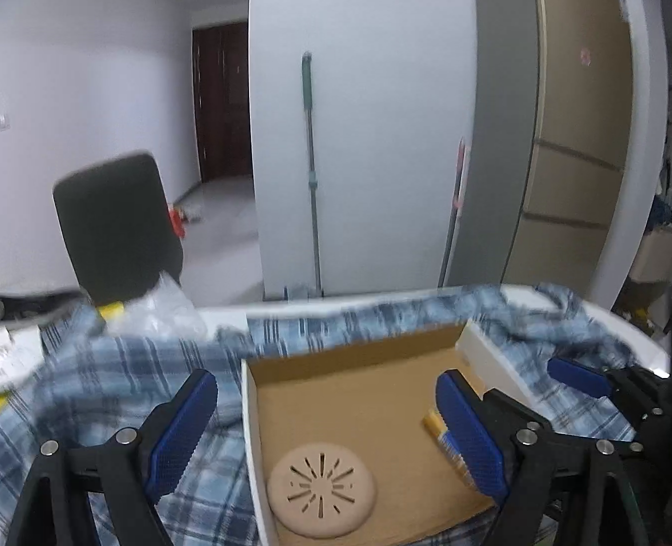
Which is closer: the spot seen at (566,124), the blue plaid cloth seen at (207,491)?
the blue plaid cloth
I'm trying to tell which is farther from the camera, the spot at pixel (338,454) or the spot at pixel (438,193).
the spot at pixel (438,193)
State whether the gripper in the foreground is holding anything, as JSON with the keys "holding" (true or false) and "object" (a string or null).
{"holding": false, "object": null}
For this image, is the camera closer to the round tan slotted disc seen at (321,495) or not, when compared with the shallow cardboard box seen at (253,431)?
yes
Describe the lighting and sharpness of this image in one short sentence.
The room is brightly and evenly lit, but the image is slightly soft and grainy.
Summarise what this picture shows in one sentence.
Black gripper fingers with blue pads reach over a shallow cardboard box holding a round tan slotted disc and a yellow and blue item, set on a blue plaid cloth in a room with a dark chair and tall pale panels behind.
